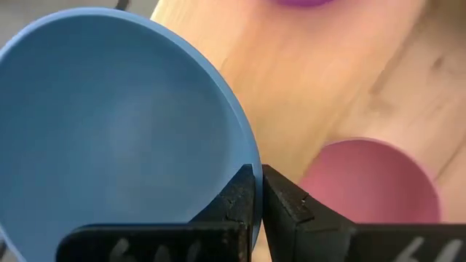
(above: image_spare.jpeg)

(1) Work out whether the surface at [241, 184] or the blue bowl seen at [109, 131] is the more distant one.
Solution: blue bowl seen at [109, 131]
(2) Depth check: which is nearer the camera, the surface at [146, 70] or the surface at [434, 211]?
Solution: surface at [146, 70]
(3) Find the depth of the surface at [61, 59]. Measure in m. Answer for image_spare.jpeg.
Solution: 0.118
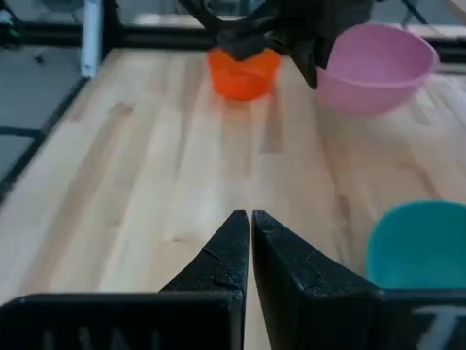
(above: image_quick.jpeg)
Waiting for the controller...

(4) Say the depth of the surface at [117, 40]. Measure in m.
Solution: 0.598
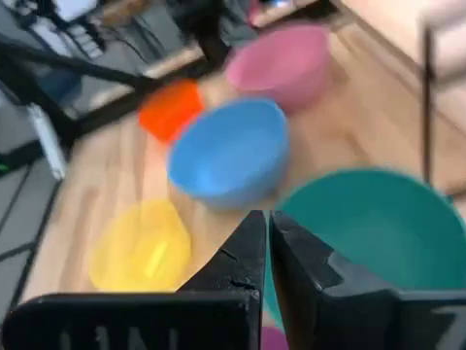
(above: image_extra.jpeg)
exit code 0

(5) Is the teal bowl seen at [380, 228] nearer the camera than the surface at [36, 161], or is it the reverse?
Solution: teal bowl seen at [380, 228]
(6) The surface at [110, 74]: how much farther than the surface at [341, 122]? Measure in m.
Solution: 0.208
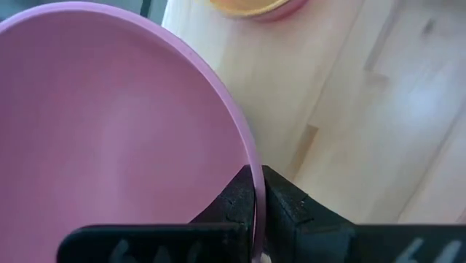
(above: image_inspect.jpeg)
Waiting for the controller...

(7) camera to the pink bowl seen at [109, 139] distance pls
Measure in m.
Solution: 0.143
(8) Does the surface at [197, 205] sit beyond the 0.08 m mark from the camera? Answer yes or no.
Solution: yes
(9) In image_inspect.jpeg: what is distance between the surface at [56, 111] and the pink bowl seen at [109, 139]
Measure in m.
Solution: 0.031
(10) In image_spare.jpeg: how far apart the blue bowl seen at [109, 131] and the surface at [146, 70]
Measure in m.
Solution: 0.049
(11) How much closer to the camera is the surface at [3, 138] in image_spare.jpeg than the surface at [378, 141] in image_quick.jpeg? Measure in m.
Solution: 0.310
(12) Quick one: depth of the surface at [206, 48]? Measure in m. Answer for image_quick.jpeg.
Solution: 0.608
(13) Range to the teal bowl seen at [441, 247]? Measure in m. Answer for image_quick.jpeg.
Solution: 0.280
